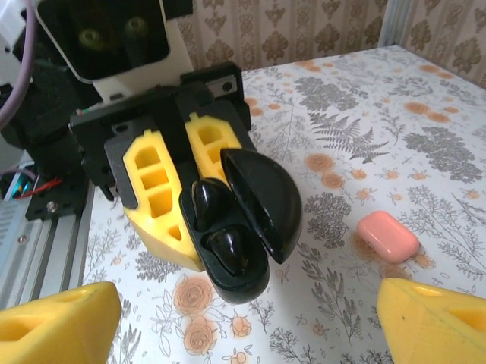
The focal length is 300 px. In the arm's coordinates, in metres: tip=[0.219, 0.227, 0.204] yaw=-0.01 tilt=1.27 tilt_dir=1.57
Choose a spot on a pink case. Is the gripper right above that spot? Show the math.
Pink case: pixel (392, 240)
Spot straight below the gripper: (249, 294)
Offset right in the picture ~ 0.145 m
Offset up in the picture ~ 0.137 m
Picture right, in the arm's axes = (cos(yaw), sin(yaw)) = (cos(-0.01), sin(-0.01)) = (1.000, -0.010)
Picture up, in the arm's axes = (-sin(yaw), cos(yaw)) = (0.010, 1.000)
Move = offset right * picture right + offset up * picture up = 0.145 * (1.000, -0.010) + 0.137 * (0.010, 1.000) = (0.146, 0.136) m
Target = tip + move = (0.219, 0.227) + (0.146, 0.136) = (0.365, 0.363) m
Distance to move = sqrt(0.146**2 + 0.136**2) = 0.200 m
Lined up (within 0.02 m)? 0.200 >= 0.02, so no
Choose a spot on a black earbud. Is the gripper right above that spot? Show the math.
Black earbud: pixel (213, 199)
Spot straight below the gripper: (249, 294)
Offset right in the picture ~ -0.011 m
Offset up in the picture ~ 0.028 m
Picture right, in the arm's axes = (cos(yaw), sin(yaw)) = (cos(-0.01), sin(-0.01)) = (1.000, -0.010)
Picture up, in the arm's axes = (-sin(yaw), cos(yaw)) = (0.010, 1.000)
Move = offset right * picture right + offset up * picture up = -0.011 * (1.000, -0.010) + 0.028 * (0.010, 1.000) = (-0.011, 0.028) m
Target = tip + move = (0.219, 0.227) + (-0.011, 0.028) = (0.208, 0.255) m
Distance to move = sqrt((-0.011)**2 + 0.028**2) = 0.030 m
Lined up (within 0.02 m)? 0.030 >= 0.02, so no
